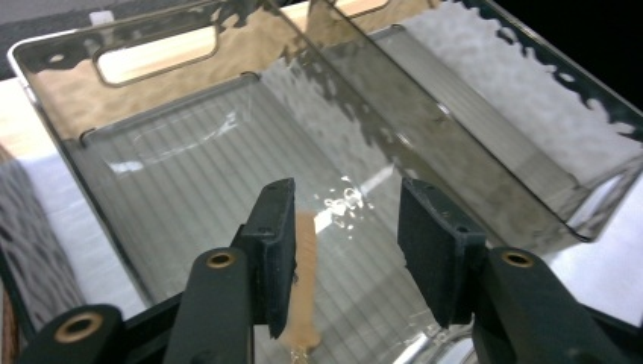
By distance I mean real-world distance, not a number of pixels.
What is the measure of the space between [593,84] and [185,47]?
0.324 metres

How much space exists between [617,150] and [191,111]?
0.355m

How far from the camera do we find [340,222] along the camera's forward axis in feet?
0.785

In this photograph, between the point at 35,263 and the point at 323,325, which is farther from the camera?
the point at 323,325

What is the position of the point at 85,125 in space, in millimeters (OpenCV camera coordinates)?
(-161, -39, 224)

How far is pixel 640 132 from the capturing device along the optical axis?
0.846ft

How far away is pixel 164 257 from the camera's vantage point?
203mm

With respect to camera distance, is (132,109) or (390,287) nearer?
(390,287)

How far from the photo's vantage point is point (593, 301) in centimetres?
25.0

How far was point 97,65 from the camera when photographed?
0.675 feet

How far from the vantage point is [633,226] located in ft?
0.974

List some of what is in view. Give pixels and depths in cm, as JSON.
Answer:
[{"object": "wooden utensil", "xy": [304, 282], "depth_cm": 20.1}]

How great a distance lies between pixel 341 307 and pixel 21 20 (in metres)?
1.441

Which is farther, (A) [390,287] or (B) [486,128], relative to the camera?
(B) [486,128]

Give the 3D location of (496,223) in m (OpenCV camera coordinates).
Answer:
(0.120, 0.029, 0.221)

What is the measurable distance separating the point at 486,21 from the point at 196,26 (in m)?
0.259

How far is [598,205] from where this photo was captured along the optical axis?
8.84 inches

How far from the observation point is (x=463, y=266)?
0.072 metres
